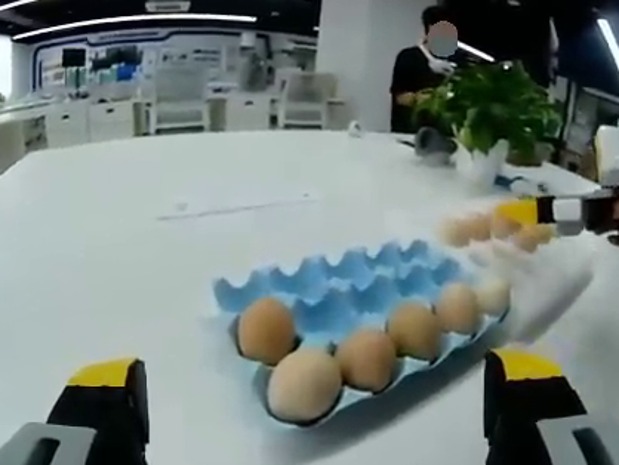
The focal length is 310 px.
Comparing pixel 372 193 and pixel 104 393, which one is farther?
pixel 372 193

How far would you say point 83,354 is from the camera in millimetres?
188

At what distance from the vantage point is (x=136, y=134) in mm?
2170

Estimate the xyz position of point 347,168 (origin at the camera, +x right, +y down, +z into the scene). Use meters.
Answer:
(0.085, -0.144, 0.692)

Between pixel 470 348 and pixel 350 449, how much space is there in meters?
0.144

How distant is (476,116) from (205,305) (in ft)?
2.153

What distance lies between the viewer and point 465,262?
30.7 centimetres

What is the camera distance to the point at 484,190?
2.201 feet

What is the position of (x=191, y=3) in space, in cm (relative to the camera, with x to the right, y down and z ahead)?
(-230.1, -437.8, 457.7)

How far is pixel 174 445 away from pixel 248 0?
6673 millimetres

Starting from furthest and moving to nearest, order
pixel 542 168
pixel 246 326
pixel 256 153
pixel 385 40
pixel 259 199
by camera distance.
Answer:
pixel 385 40
pixel 542 168
pixel 256 153
pixel 259 199
pixel 246 326

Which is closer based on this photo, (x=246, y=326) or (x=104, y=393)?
(x=104, y=393)

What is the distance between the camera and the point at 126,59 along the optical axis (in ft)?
13.070

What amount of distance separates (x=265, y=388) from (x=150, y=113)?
8.160ft

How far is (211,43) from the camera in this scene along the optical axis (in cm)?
549.6

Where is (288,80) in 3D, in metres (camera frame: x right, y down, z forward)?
(-0.190, -1.324, 2.526)

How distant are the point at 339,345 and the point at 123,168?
1.979 feet

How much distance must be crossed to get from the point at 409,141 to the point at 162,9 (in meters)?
6.039

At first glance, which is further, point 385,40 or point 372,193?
point 385,40

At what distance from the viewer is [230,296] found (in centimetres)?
24.9

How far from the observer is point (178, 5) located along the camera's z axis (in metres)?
4.486

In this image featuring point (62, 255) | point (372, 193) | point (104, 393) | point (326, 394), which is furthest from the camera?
point (372, 193)

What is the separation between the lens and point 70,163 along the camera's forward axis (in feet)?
1.922
